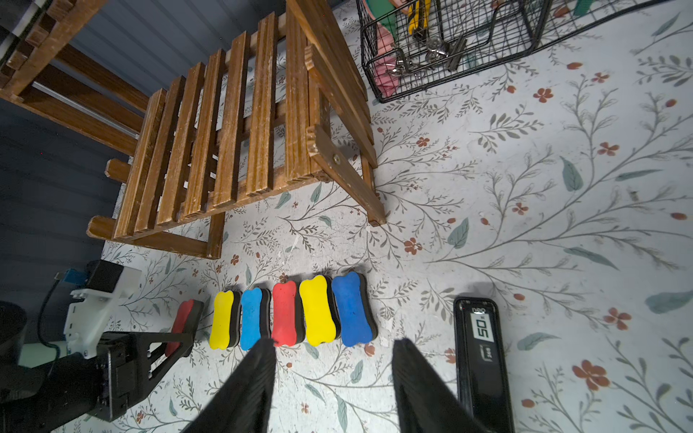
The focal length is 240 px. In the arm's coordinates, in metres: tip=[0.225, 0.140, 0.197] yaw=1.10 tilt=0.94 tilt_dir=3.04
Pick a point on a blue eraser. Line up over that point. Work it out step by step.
Blue eraser: at (359, 329)
Spot straight below the gripper: (419, 331)
Error right in the picture: about -0.058 m
Error up in the picture: about 0.001 m
Picture right, in the arm's axes = (cos(yaw), sin(yaw)) = (cos(1.10), sin(1.10)) = (0.454, 0.891)
Picture up, in the arm's axes = (-sin(yaw), cos(yaw)) = (-0.891, 0.454)
Move = error right * picture right + error up * picture up = -0.058 * (0.454, 0.891) + 0.001 * (-0.891, 0.454) = (-0.027, -0.051) m
Target = tip + move = (0.225, 0.140) + (-0.027, -0.051) = (0.198, 0.089) m
Length of the move = sqrt((-0.027)^2 + (-0.051)^2) = 0.058 m
Lined up already (within 0.02 m)? 0.058 >= 0.02, so no
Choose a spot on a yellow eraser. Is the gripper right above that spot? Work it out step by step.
Yellow eraser: at (323, 329)
Spot straight below the gripper: (419, 331)
Error right in the picture: about -0.102 m
Error up in the picture: about 0.001 m
Picture right, in the arm's axes = (cos(yaw), sin(yaw)) = (cos(1.10), sin(1.10)) = (0.454, 0.891)
Picture up, in the arm's axes = (-sin(yaw), cos(yaw)) = (-0.891, 0.454)
Move = error right * picture right + error up * picture up = -0.102 * (0.454, 0.891) + 0.001 * (-0.891, 0.454) = (-0.047, -0.090) m
Target = tip + move = (0.225, 0.140) + (-0.047, -0.090) = (0.178, 0.050) m
Length of the move = sqrt((-0.047)^2 + (-0.090)^2) = 0.102 m
Lined up (within 0.02 m)? 0.102 >= 0.02, so no
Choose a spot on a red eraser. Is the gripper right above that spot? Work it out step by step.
Red eraser: at (290, 329)
Spot straight below the gripper: (419, 331)
Error right in the picture: about -0.148 m
Error up in the picture: about 0.000 m
Picture right, in the arm's axes = (cos(yaw), sin(yaw)) = (cos(1.10), sin(1.10)) = (0.454, 0.891)
Picture up, in the arm's axes = (-sin(yaw), cos(yaw)) = (-0.891, 0.454)
Move = error right * picture right + error up * picture up = -0.148 * (0.454, 0.891) + 0.000 * (-0.891, 0.454) = (-0.067, -0.132) m
Target = tip + move = (0.225, 0.140) + (-0.067, -0.132) = (0.158, 0.008) m
Length of the move = sqrt((-0.067)^2 + (-0.132)^2) = 0.148 m
Lined up (within 0.02 m)? 0.148 >= 0.02, so no
